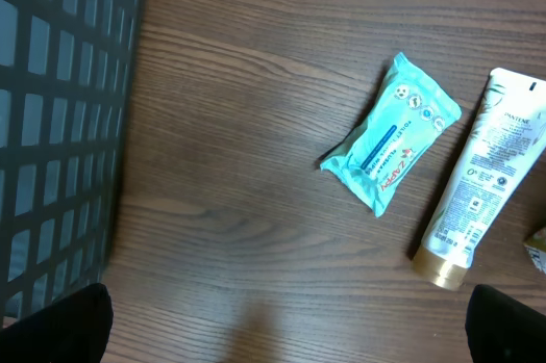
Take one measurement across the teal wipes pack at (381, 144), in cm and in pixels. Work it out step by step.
Actual size ≈ 12.4 cm
Opposite edges: (348, 186), (433, 80)
Size in the image = sqrt((433 - 348)^2 + (186 - 80)^2) = 136 px
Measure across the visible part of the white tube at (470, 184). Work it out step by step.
Actual size ≈ 21.1 cm
Opposite edges: (415, 269), (540, 80)
Size in the image = sqrt((540 - 415)^2 + (269 - 80)^2) = 227 px
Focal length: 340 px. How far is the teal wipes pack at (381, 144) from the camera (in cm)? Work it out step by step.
Distance = focal length * actual size / size in the image = 340 * 12.4 / 136 = 31.0 cm
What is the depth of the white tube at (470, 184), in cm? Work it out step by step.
Distance = focal length * actual size / size in the image = 340 * 21.1 / 227 = 31.6 cm
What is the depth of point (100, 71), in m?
0.24
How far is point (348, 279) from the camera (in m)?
0.36
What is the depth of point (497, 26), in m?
0.32
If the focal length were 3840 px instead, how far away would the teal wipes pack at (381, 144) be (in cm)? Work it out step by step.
Distance = focal length * actual size / size in the image = 3840 * 12.4 / 136 = 350.1 cm
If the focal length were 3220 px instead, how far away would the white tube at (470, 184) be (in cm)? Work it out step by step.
Distance = focal length * actual size / size in the image = 3220 * 21.1 / 227 = 299.3 cm
